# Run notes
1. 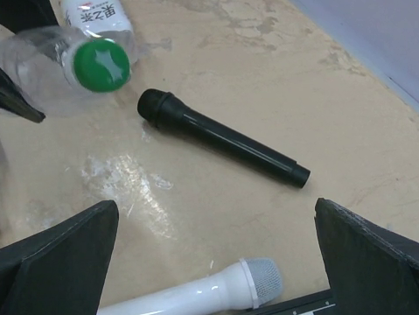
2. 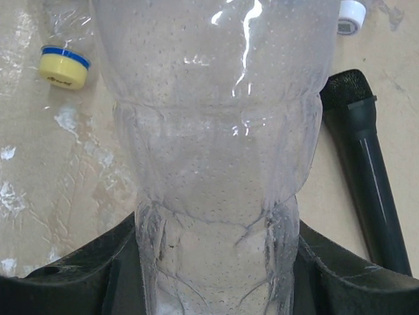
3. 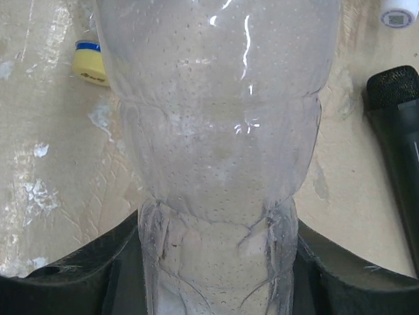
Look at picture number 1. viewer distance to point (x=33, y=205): 16.0 in.
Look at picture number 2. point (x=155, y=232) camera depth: 3.3 in.
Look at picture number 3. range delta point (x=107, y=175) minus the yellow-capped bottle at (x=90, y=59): 1.3 in.
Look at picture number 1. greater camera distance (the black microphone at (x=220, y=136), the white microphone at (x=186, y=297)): The black microphone.
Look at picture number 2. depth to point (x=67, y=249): 9.8 in.
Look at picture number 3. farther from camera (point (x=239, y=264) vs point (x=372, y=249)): Point (x=372, y=249).
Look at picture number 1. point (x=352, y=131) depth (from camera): 18.8 in.
